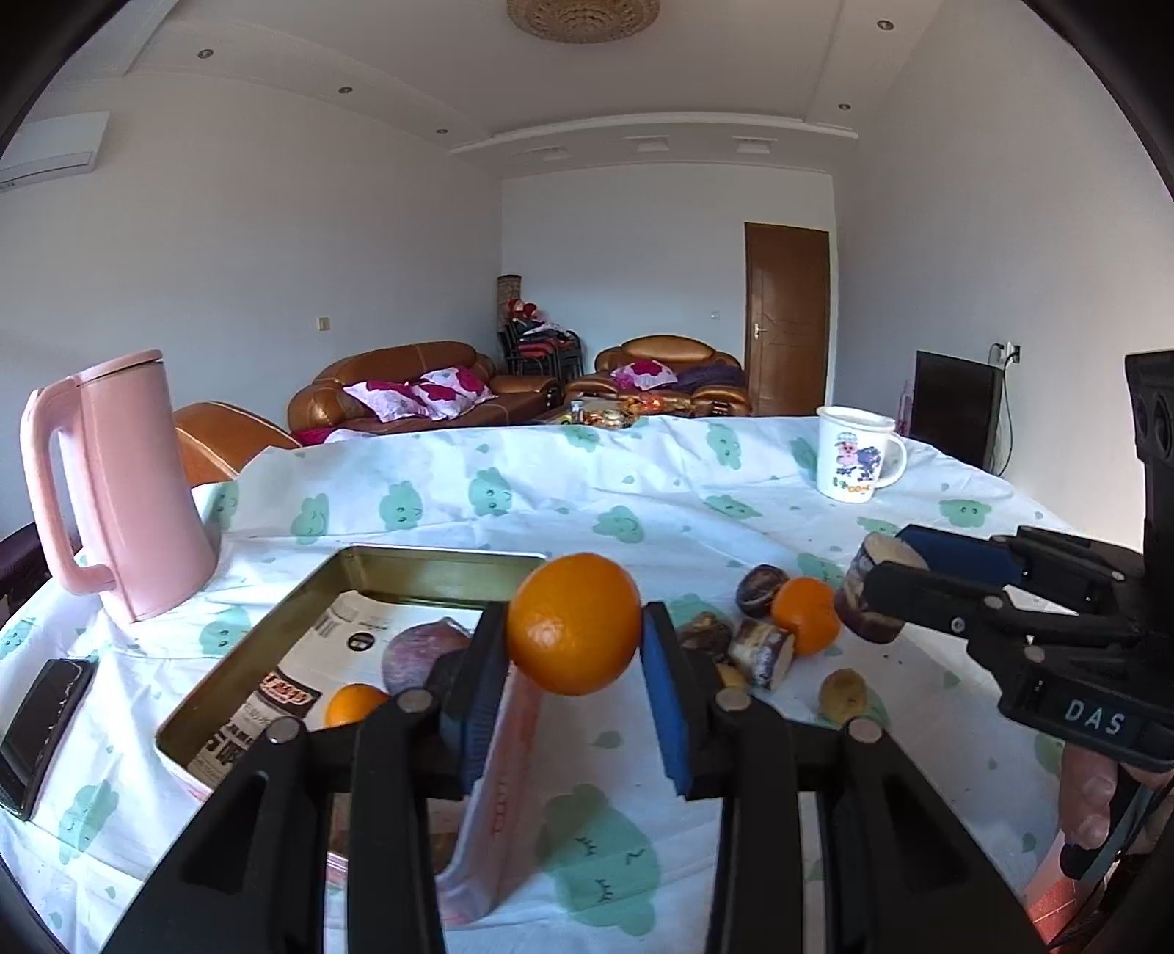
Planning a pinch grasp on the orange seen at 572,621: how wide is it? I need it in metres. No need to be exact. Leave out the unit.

0.03

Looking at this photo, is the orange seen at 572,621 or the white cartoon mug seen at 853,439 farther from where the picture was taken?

white cartoon mug

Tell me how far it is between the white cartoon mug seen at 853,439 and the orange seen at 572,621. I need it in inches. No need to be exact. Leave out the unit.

18

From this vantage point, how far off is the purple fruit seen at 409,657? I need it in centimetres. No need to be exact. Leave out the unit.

18

